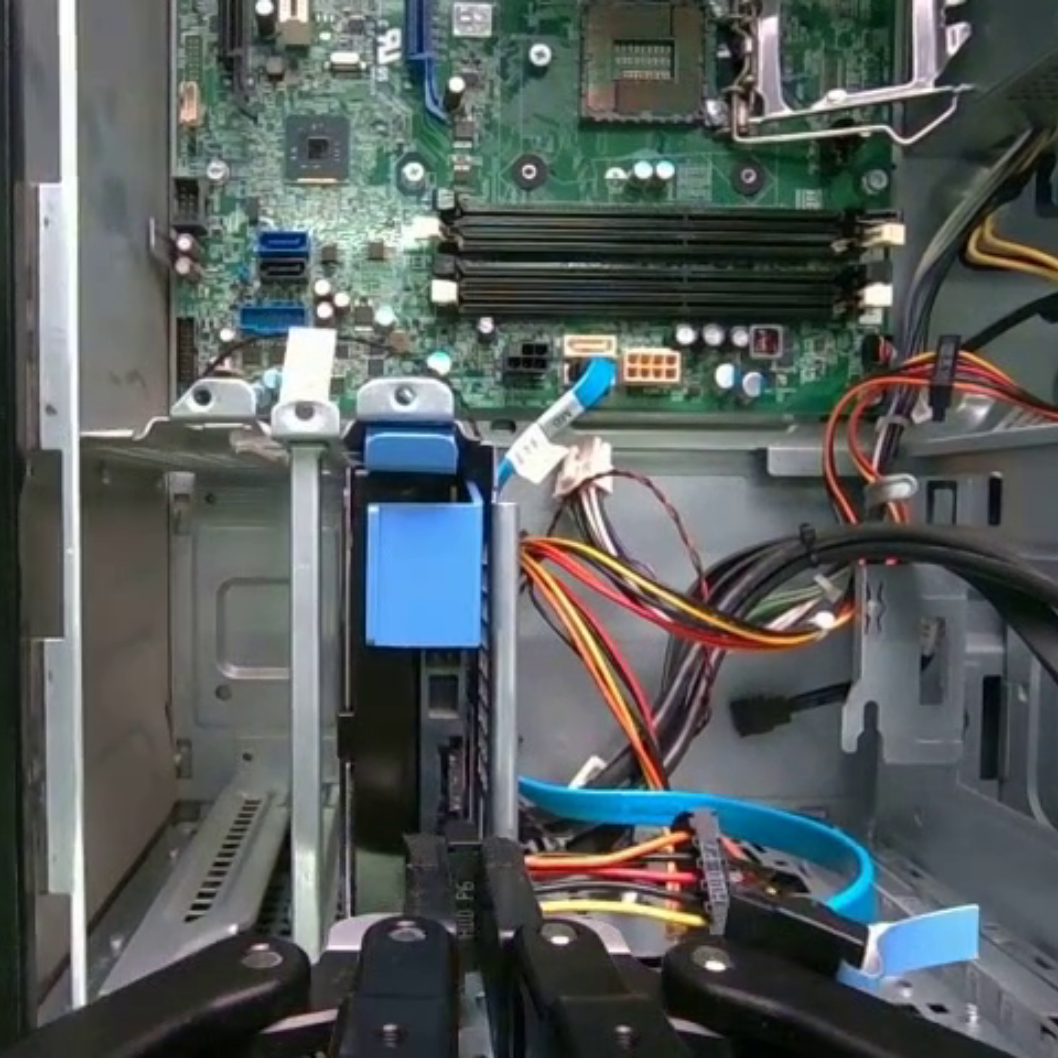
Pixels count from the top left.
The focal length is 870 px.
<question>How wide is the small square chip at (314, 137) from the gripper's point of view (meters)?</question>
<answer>approx. 0.021 m</answer>
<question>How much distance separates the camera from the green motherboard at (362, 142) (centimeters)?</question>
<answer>approx. 29.3 cm</answer>
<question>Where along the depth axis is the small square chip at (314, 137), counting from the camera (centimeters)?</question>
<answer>approx. 29.0 cm</answer>
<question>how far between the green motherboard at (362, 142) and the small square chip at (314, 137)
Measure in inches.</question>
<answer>approx. 0.6 in</answer>
